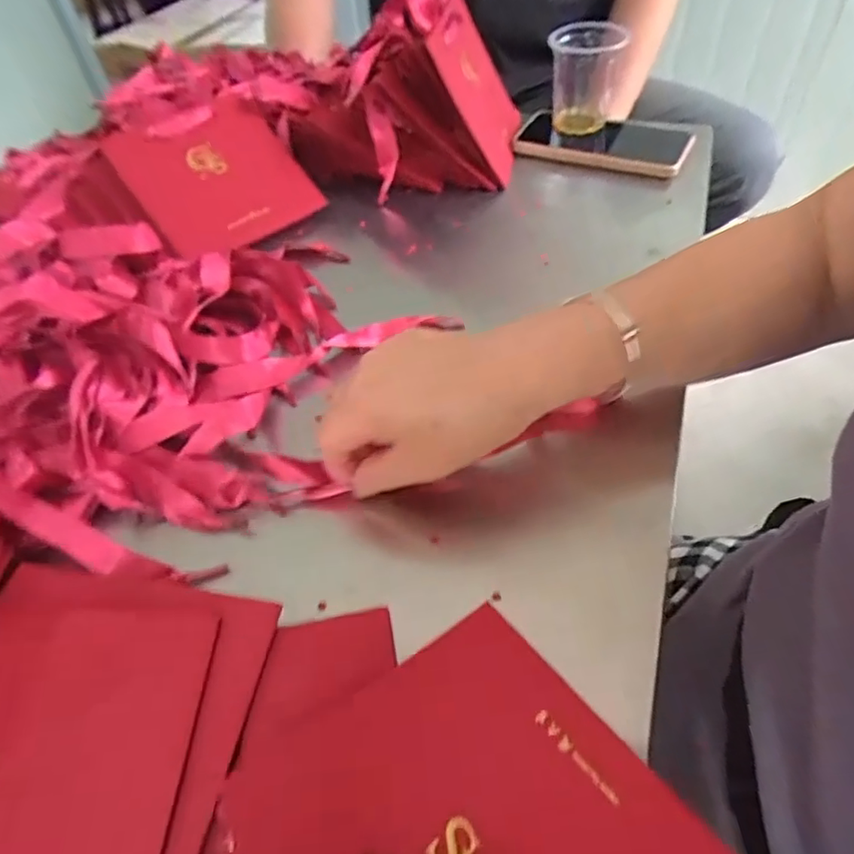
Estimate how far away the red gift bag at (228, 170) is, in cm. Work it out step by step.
Opposite edges: (103, 143), (326, 202)
Physical size ≈ 20.9 cm
Size in the image = sqrt((326 - 103)^2 + (202 - 143)^2) = 231 px
Focal length ≈ 570 px
Distance from the camera = focal length * physical size / size in the image = 570 * 20.9 / 231 = 51.6 cm
